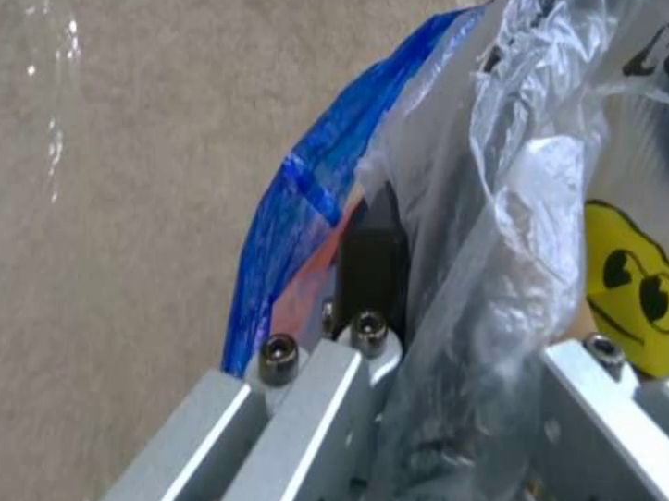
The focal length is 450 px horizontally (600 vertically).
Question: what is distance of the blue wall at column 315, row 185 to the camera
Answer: 0.165 metres

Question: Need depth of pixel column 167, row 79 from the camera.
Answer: 0.459 metres

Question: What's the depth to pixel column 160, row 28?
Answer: 0.470 metres

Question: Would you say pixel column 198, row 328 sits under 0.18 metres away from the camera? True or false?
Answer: false

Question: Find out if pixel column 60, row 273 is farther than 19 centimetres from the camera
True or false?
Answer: true

